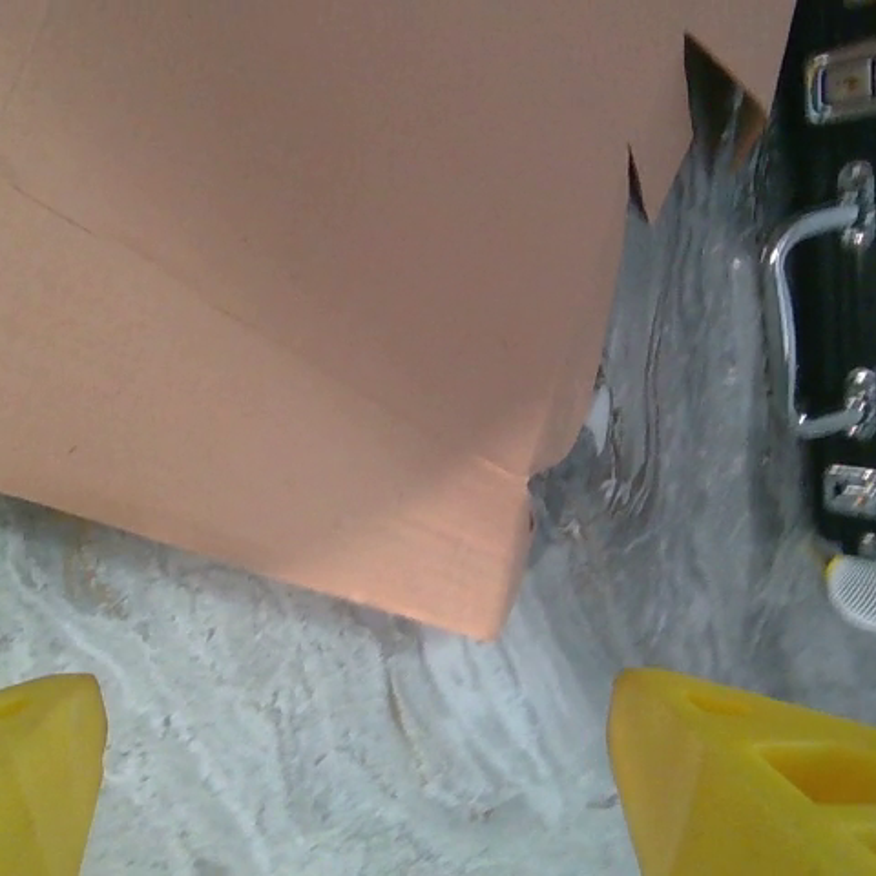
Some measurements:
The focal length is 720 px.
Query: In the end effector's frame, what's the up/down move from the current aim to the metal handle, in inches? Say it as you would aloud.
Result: up by one inch
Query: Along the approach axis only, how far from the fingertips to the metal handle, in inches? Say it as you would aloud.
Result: nine inches
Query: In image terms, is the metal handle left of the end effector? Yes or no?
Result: no
